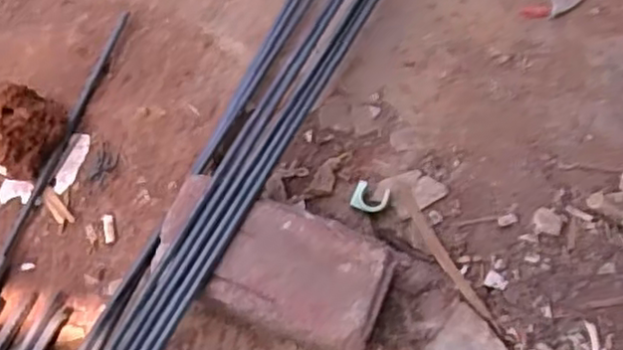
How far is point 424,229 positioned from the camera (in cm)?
62.4

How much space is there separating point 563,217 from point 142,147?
40.0 cm

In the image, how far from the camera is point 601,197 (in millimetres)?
612

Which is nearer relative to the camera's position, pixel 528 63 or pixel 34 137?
pixel 34 137

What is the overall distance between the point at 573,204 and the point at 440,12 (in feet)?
0.78

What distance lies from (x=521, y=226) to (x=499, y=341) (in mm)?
115

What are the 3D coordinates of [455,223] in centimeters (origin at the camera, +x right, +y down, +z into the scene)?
(13.1, 4.4, 62.4)

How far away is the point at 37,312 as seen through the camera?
1.956 feet

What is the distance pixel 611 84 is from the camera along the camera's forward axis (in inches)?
26.63

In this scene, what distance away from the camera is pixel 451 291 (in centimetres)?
60.0

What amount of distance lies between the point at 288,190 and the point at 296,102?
0.08 m

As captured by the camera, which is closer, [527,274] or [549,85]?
[527,274]

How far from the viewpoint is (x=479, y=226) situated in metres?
0.63

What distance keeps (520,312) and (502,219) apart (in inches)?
3.45

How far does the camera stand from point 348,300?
0.54 meters

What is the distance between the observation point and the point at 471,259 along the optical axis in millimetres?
607

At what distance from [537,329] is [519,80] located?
24.9 cm

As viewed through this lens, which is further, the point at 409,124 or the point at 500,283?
the point at 409,124

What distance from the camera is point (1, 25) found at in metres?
0.74

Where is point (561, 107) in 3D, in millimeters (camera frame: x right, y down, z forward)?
(242, -65, 668)

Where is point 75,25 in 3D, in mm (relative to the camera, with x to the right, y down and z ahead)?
(-254, -161, 733)
